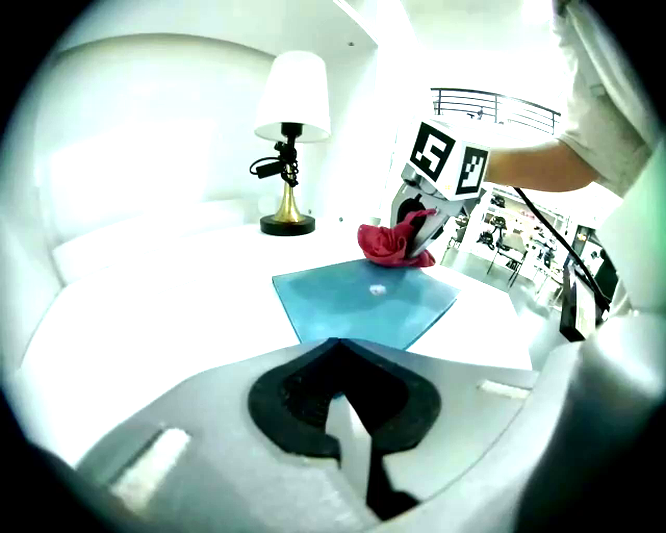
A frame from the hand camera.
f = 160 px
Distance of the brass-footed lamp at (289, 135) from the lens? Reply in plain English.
Maybe 268 mm.
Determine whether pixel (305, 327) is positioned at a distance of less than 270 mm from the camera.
yes
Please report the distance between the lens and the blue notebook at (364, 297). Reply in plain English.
176 mm.
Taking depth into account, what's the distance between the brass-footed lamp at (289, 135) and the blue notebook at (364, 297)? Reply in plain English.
It's about 343 mm.
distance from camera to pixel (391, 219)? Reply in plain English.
Pixel (391, 219) sits about 257 mm away.
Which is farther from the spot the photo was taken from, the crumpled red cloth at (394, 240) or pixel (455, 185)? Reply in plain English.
I'd go with the crumpled red cloth at (394, 240).
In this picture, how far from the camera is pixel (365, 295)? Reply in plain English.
Close to 179 mm.
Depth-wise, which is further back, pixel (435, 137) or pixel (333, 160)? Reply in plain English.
Pixel (333, 160) sits farther back.
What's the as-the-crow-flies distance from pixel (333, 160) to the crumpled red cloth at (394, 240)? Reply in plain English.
Close to 303 mm.
